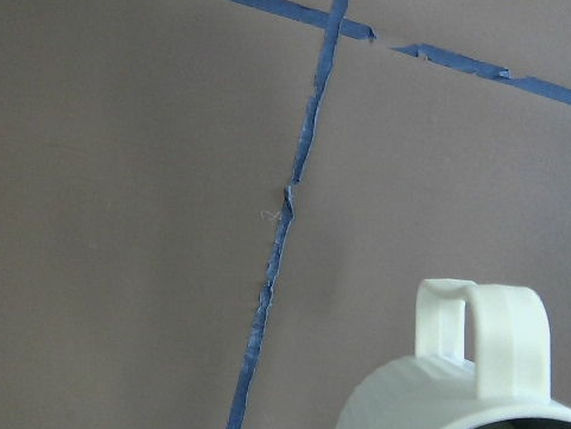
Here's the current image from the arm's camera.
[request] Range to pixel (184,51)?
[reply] 33.8 cm
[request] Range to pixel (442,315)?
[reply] 24.4 cm
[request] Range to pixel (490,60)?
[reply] 36.7 cm
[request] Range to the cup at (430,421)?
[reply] 17.8 cm
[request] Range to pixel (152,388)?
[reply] 36.2 cm
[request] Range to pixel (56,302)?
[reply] 34.6 cm
